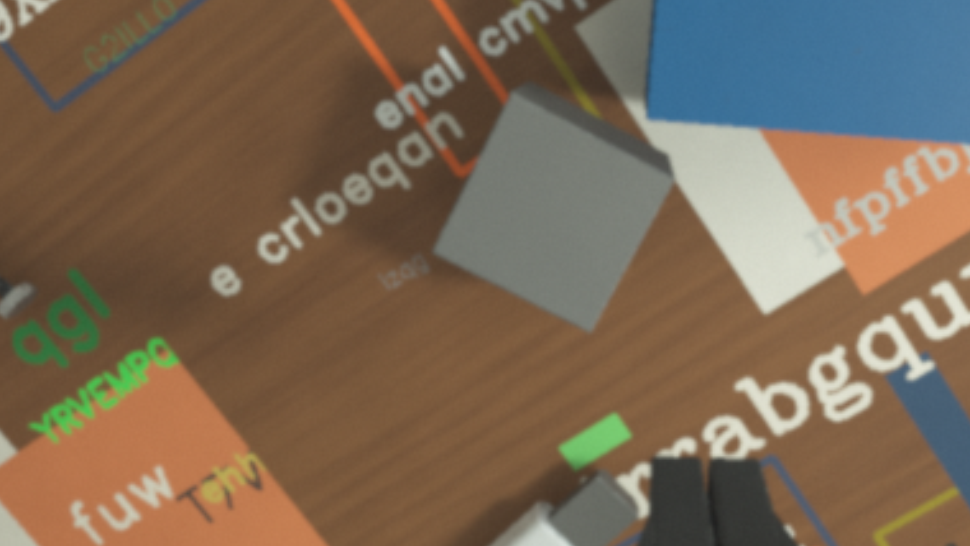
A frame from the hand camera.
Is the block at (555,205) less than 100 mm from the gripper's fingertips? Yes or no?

Yes

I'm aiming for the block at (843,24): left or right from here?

right

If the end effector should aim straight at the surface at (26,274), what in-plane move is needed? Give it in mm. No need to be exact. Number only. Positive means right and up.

(-160, 11)

